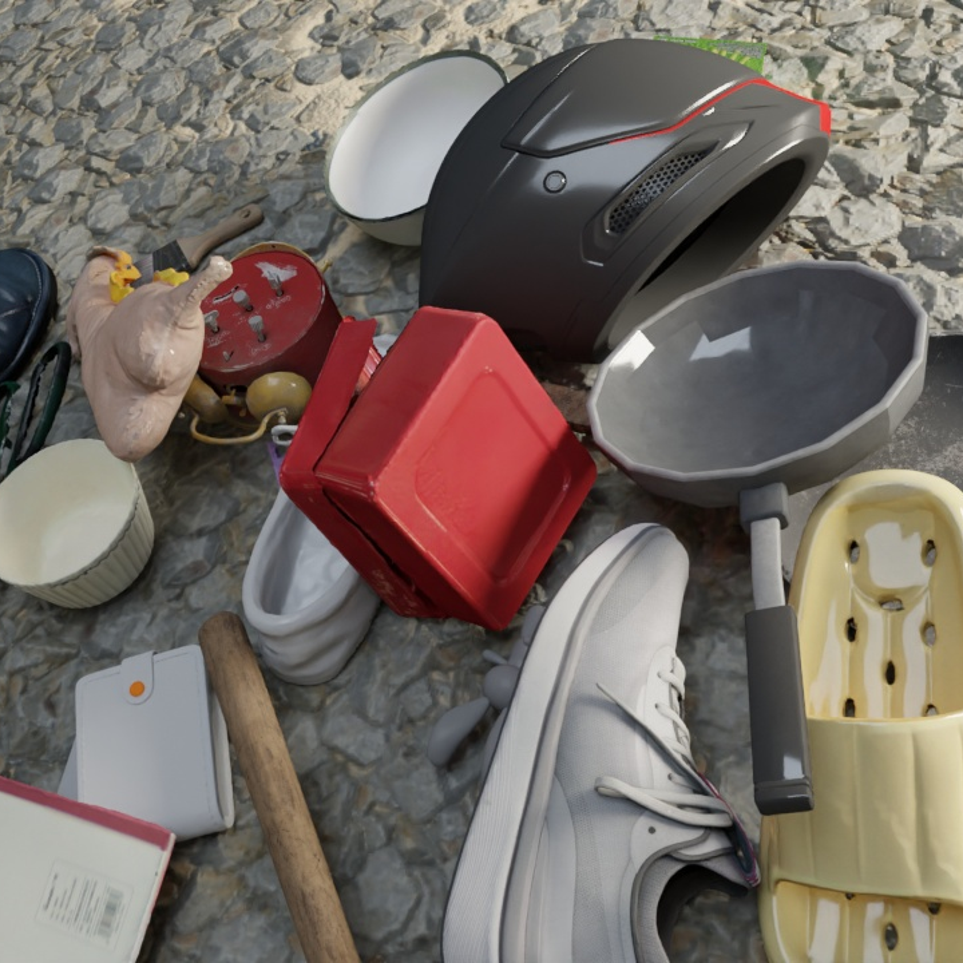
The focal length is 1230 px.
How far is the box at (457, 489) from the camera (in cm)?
68.9
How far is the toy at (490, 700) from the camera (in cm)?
67.8
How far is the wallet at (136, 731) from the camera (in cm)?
73.3
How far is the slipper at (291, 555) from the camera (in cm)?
77.9
